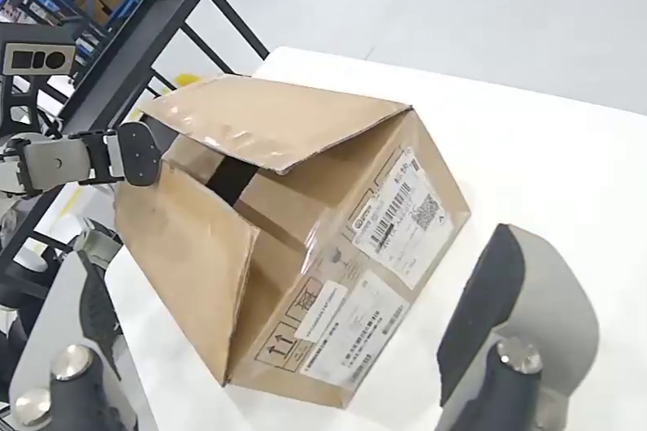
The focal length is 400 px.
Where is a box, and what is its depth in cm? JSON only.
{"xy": [297, 219], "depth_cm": 29.6}
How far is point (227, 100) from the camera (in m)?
0.386
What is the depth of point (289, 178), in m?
0.324
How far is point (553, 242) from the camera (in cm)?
33.5
